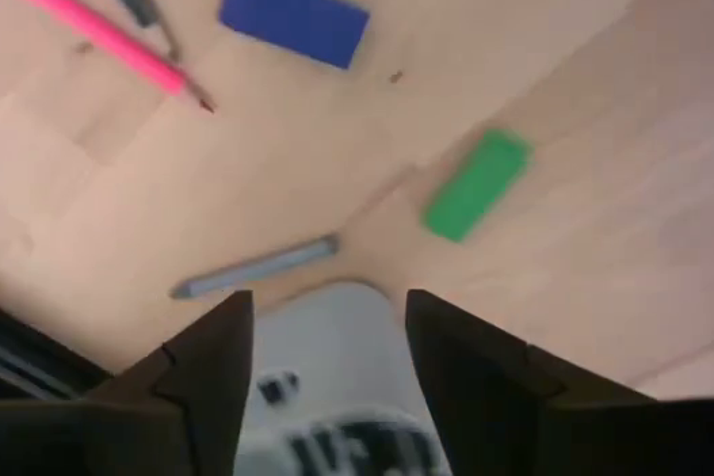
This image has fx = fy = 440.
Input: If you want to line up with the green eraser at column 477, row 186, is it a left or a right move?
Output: right
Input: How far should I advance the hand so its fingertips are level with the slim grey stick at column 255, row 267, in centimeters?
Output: 9.7 cm
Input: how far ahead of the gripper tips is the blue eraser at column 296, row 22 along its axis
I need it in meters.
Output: 0.074 m
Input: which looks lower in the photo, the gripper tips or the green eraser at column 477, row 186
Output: the gripper tips
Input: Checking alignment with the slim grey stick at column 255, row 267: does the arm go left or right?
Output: left
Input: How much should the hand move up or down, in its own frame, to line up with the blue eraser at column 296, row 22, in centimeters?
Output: up: 7.4 cm
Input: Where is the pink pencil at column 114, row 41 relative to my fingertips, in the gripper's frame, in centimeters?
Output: left: 7.5 cm, up: 6.8 cm, forward: 7.6 cm
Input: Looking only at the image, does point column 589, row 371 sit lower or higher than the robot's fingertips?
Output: lower
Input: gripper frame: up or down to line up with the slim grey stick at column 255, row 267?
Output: down
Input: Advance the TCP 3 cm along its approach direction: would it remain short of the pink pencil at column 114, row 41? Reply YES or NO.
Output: YES
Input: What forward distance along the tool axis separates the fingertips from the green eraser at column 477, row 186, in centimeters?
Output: 8.6 cm
